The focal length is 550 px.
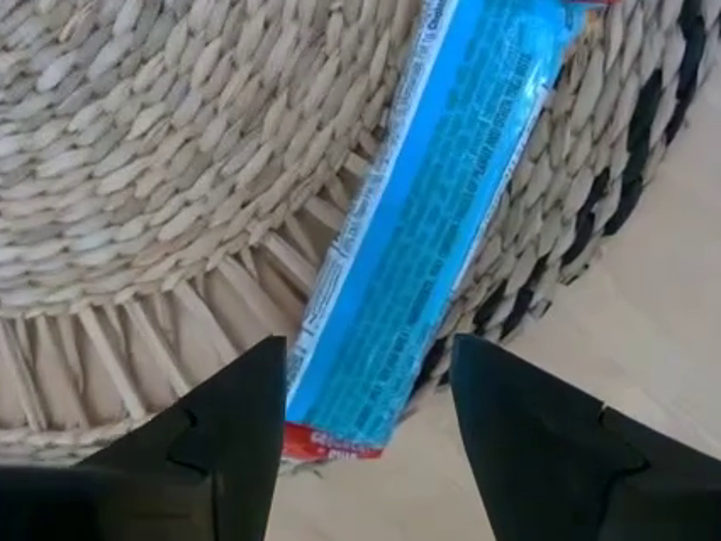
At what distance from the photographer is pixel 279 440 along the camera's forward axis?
9.7cm

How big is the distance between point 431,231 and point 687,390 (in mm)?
83

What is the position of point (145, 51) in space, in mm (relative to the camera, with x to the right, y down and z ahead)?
(-53, -53, 129)

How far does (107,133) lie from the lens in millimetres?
132

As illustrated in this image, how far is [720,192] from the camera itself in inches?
5.33

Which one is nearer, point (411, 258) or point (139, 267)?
point (411, 258)

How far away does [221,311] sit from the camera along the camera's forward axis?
140 mm

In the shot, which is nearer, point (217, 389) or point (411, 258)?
point (217, 389)

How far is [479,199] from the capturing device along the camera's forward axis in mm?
116

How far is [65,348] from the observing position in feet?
0.474

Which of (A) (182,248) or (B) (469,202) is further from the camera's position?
(A) (182,248)

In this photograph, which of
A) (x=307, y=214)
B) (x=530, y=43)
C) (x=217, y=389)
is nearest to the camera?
(x=217, y=389)

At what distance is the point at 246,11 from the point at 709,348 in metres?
0.139

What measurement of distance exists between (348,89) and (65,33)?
0.072 meters

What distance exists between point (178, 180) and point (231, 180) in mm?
14

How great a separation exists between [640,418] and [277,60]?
127 millimetres

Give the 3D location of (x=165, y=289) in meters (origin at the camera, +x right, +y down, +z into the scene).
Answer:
(-0.051, 0.005, 0.140)

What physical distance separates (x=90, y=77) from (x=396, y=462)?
129 millimetres

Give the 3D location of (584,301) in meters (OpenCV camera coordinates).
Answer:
(0.055, 0.008, 0.141)

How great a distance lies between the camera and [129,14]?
127 mm

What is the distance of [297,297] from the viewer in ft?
0.462

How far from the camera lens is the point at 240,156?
0.435 ft

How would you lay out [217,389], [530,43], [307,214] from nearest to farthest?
[217,389], [530,43], [307,214]
